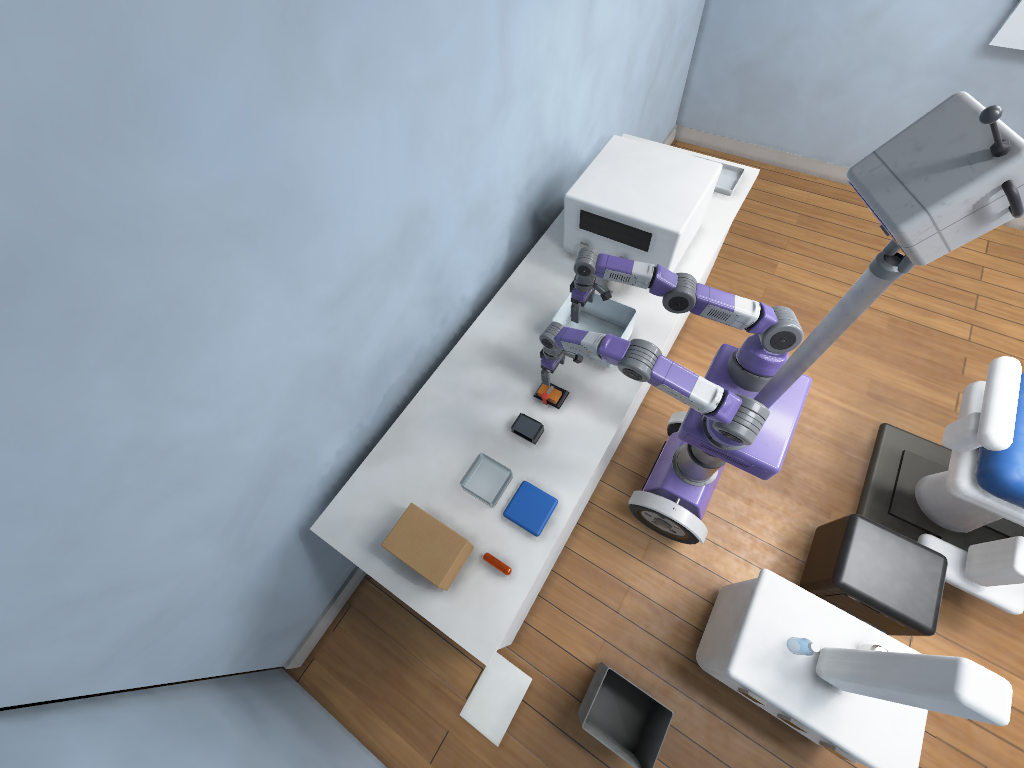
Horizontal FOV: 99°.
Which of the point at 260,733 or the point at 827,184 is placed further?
the point at 827,184

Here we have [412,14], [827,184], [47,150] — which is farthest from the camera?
[827,184]

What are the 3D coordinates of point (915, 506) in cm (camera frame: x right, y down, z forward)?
(191.0, 58.0, 206.5)

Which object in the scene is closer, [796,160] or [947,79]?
[947,79]

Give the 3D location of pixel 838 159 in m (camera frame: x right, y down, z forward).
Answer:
(2.355, -1.620, 3.146)

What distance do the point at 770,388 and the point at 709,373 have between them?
0.721 feet

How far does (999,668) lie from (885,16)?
334.7cm

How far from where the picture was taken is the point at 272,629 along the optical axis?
1718 millimetres

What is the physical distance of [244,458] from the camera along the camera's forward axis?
1217 mm

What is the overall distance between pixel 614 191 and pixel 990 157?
1219 millimetres

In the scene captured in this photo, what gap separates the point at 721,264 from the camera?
2.967 meters

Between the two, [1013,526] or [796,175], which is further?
[796,175]

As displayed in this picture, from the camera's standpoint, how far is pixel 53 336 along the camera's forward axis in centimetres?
74.2

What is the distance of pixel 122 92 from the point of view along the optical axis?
2.243 feet

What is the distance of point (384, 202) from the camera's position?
1.247m

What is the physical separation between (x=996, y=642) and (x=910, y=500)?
606 millimetres

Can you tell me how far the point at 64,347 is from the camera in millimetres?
762

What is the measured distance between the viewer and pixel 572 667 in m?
1.929

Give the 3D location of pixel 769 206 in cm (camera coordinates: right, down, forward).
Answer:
(188.6, -130.0, 319.3)

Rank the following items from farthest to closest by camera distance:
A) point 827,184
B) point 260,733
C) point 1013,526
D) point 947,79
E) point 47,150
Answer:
point 827,184 > point 947,79 > point 1013,526 > point 260,733 > point 47,150

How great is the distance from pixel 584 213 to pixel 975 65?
267.0cm

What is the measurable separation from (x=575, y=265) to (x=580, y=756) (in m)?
1.936

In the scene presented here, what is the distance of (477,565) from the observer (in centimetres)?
136.0
